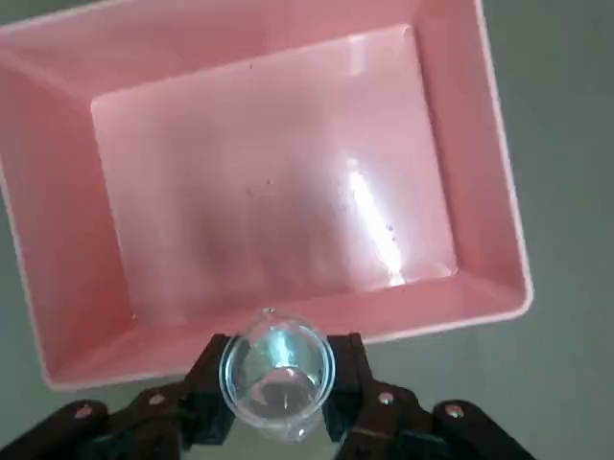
the point at x=125, y=185 vs the point at x=76, y=262 farther: The point at x=125, y=185
direct distance the point at x=105, y=52–the point at x=432, y=216: 28.8 centimeters
the point at x=105, y=52 depth from viewpoint: 27.3 centimeters
the point at x=524, y=40 distance to camera: 30.9 centimeters
the point at x=432, y=216 or the point at x=104, y=445 farther away: The point at x=432, y=216
measured depth of the point at x=543, y=287: 31.8 centimeters
